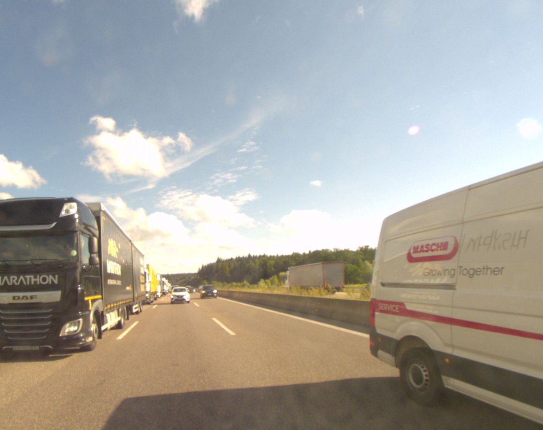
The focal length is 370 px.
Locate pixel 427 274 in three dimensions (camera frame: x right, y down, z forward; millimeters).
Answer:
(1760, 737, 4960)

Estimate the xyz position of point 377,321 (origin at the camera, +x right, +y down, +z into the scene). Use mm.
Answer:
(1456, 1537, 5687)

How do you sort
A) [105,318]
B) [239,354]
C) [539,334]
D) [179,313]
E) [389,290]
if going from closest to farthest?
[539,334]
[389,290]
[239,354]
[105,318]
[179,313]

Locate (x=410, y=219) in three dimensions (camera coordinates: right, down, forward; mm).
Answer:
(1699, 121, 5543)

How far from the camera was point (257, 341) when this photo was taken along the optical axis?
10571 mm

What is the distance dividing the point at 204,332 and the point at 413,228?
29.5ft

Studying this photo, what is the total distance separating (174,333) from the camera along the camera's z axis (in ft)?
40.0

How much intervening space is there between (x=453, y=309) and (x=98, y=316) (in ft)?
25.2

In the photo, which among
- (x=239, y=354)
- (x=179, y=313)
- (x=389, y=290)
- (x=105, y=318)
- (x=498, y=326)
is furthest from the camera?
(x=179, y=313)

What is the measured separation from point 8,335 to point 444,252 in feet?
25.8

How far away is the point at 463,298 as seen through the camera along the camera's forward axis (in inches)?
172

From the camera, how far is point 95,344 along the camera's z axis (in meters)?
8.19

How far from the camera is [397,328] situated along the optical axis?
5227 mm

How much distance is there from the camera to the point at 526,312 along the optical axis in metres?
3.69

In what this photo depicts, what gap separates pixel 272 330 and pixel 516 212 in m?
10.1

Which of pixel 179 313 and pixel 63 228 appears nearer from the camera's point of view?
pixel 63 228

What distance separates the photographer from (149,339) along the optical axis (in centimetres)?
1100

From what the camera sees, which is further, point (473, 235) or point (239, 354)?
point (239, 354)

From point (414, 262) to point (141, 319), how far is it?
52.4 ft

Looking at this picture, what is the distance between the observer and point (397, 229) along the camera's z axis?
5.79 metres

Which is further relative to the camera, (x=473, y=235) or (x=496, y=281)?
(x=473, y=235)

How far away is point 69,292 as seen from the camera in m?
7.10

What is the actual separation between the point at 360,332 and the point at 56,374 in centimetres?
560
